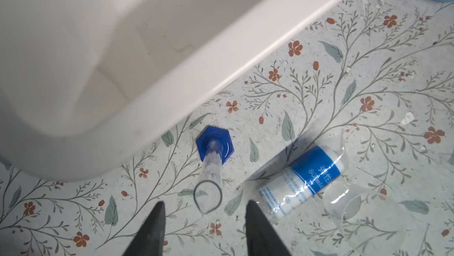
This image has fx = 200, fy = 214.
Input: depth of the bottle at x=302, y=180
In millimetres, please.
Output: 191
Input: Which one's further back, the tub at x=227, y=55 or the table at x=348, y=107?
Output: table
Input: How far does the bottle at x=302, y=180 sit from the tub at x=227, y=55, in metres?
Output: 0.182
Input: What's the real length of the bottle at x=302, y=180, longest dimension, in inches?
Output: 3.2
